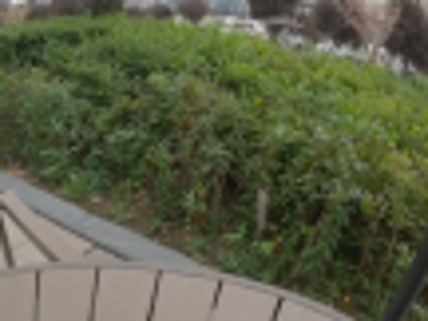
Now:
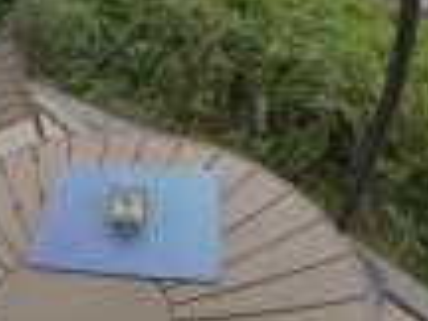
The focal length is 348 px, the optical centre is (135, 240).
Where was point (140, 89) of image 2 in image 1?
[122, 183]
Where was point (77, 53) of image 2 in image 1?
[52, 140]
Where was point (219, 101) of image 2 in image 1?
[212, 196]
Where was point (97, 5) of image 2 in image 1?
[76, 86]
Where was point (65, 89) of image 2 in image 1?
[38, 180]
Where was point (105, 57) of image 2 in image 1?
[82, 145]
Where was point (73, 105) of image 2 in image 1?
[45, 199]
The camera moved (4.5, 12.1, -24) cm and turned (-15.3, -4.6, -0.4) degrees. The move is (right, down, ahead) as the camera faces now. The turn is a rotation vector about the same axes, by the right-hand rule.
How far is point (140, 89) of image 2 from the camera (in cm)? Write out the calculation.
Match in image 1: (122, 183)
Lens distortion: too large to triangulate
Depth by eye ~ 209.2 cm
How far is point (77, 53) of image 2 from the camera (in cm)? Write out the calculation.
Match in image 1: (52, 140)
Lens distortion: too large to triangulate
Depth by eye ~ 218.5 cm
